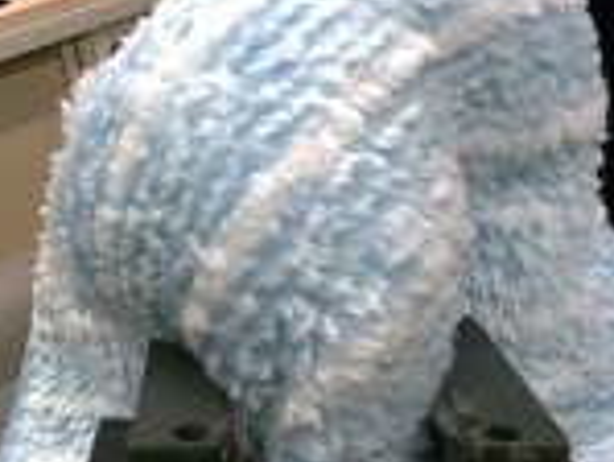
Along the camera's viewing axis, point column 352, row 398 is 85 mm out.
The image puts point column 302, row 121 at a depth of 90 mm.
Looking through the camera, the cloth located at column 339, row 187 is about 88 mm away.
Along the camera's viewing axis, point column 261, row 422 is 86 mm out.
From where the picture was taken, point column 327, row 105 is about 91 mm away.
Measured in 3D, the distance from point column 352, row 398 to the cloth located at column 339, row 187 is 20 mm.
The distance from the camera to point column 430, row 327 is 88 mm.
The estimated depth of point column 348, row 187 from the camera is 88 mm.
